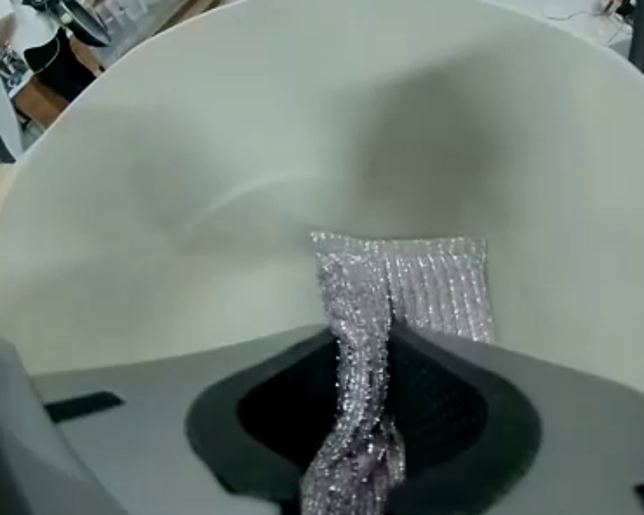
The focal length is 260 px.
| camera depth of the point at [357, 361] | 9.9 centimetres |
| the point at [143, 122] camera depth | 12.6 centimetres |
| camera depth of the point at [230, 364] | 7.8 centimetres |
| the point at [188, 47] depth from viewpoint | 10.6 centimetres |
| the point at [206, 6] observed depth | 210.4 centimetres |
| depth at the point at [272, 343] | 9.4 centimetres |
